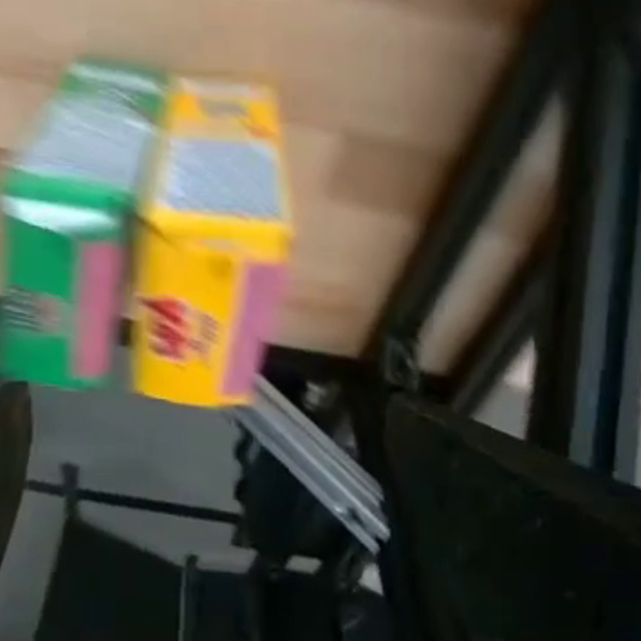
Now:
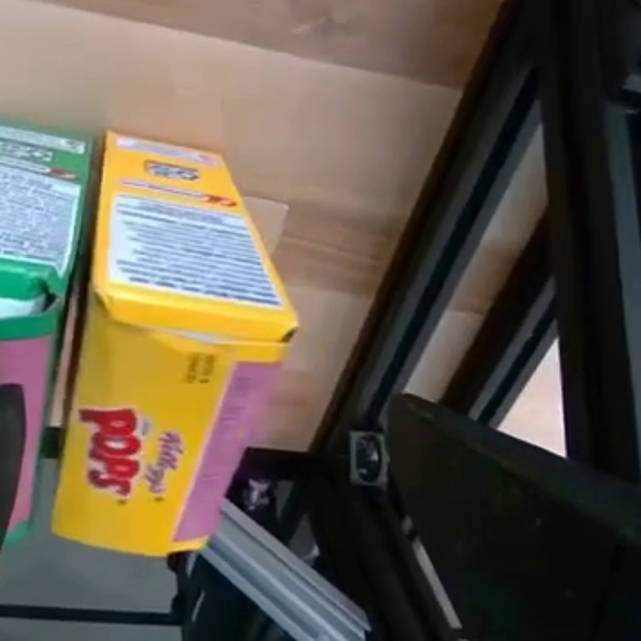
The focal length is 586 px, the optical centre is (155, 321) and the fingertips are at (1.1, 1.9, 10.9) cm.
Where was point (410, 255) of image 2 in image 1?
[456, 181]
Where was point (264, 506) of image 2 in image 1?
[321, 408]
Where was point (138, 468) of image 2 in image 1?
[188, 342]
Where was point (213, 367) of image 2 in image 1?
[232, 268]
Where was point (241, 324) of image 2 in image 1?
[251, 234]
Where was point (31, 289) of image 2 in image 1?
[108, 208]
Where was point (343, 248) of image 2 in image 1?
[391, 172]
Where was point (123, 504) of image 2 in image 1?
[181, 369]
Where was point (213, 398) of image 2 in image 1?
[234, 291]
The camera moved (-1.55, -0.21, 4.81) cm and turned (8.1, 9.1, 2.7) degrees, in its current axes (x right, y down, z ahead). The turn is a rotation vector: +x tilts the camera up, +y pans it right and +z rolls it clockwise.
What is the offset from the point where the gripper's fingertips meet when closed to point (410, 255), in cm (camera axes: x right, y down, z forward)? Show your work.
Same point in image 1: (456, 181)
Lens distortion: small
Without the rotation = (456, 181) rotated by (-8.1, -9.1, -2.7) degrees = (337, 262)
Shift in x = 337 - 410 = -73 px
Pixels from centre = 337 - 155 = 182 px
Depth = (focal length · move right - pixels from centre · move ahead) / shift = (586 · (-1.55) - 182 · 4.81) / (-73) = (-908.3 - 875.42) / (-73) = -1783.72 / (-73) = 24.4 cm
Right of the camera = (x - centre x) · depth / focal length = (410 - 155) · 24.4 / 586 = 10.6 cm
Down from the camera = (y - centre y) · depth / focal length = (255 - 321) · 24.4 / 586 = -2.7 cm
From the fingertips = (right, down, depth) - fingertips = (10.6, -2.7, 24.4) - (1.1, 1.9, 10.9) = (9.5, -4.6, 13.5) cm
Between the fingers? no
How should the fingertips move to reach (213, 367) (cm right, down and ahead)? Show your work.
Same point in image 1: (232, 268)
Lens distortion: small
Without the rotation = (232, 268) rotated by (-8.1, -9.1, -2.7) degrees = (138, 350)
Shift in x = 138 - 213 = -75 px
Pixels from centre = 138 - 155 = -17 px
Depth = (focal length · move right - pixels from centre · move ahead) / shift = (586 · (-1.55) - (-17) · 4.81) / (-75) = (-908.3 - (-81.77)) / (-75) = -826.53 / (-75) = 11.0 cm
Right of the camera = (x - centre x) · depth / focal length = (213 - 155) · 11.0 / 586 = 1.1 cm
Down from the camera = (y - centre y) · depth / focal length = (367 - 321) · 11.0 / 586 = 0.9 cm
From the fingertips = (right, down, depth) - fingertips = (1.1, 0.9, 11.0) - (1.1, 1.9, 10.9) = (0.0, -1.0, 0.1) cm
Between the fingers? yes
